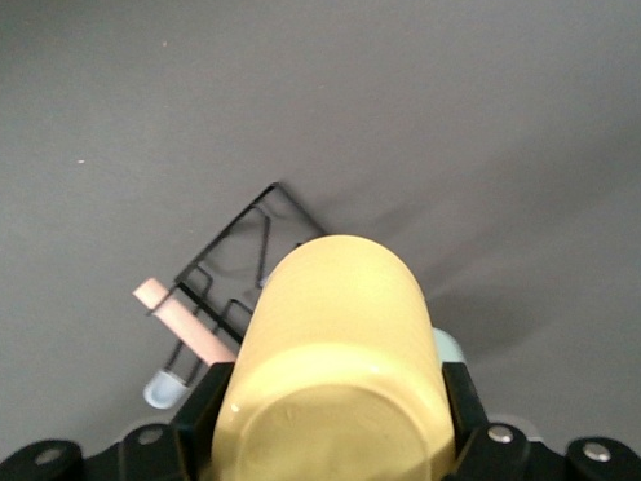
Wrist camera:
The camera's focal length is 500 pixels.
front-most of the yellow cup located at column 327, row 388, the holder located at column 248, row 259:
the yellow cup
the spot at pixel column 409, row 184 distance from lens:
446 mm
depth to the spot at pixel column 145, row 142:
444 mm
depth to the spot at pixel column 312, row 160:
443 mm
